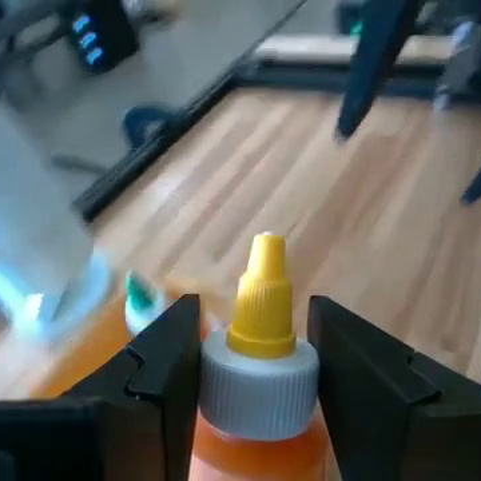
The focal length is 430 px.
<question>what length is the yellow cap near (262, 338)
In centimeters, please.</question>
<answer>Looks like 2.5 cm.</answer>
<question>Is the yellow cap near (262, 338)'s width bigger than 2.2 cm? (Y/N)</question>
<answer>N</answer>
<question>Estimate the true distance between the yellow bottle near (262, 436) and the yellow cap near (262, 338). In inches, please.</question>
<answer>It comes to 0.8 in.</answer>
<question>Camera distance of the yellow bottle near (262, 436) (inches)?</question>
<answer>Approximately 3.4 in.</answer>
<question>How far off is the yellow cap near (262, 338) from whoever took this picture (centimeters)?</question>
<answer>The yellow cap near (262, 338) sits about 8.9 cm away.</answer>
